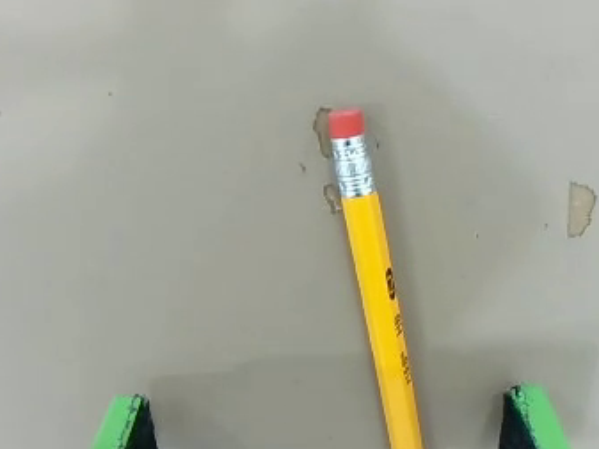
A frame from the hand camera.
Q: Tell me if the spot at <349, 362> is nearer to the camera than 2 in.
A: nope
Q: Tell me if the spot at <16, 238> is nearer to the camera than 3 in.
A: nope
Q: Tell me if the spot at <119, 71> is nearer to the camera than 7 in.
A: yep
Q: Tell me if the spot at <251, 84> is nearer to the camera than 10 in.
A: yep
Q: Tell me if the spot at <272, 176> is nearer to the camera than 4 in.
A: nope
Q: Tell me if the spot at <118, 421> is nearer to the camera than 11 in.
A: yep
